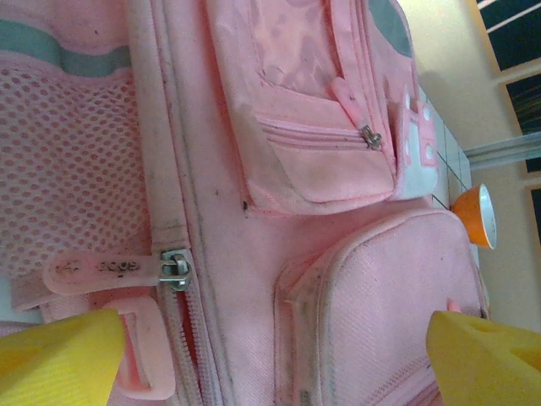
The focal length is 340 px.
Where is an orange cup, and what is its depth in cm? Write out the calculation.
Position in the image: (474, 209)
Edges: (466, 191), (489, 247)
Apparent size = sqrt((489 - 466)**2 + (247 - 191)**2) = 61 px
True size ~ 10.3 cm
Depth = focal length * true size / apparent size = 340 * 10.3 / 61 = 57.4 cm
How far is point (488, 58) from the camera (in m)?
0.576
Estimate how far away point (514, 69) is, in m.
0.594
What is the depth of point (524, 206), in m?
0.761
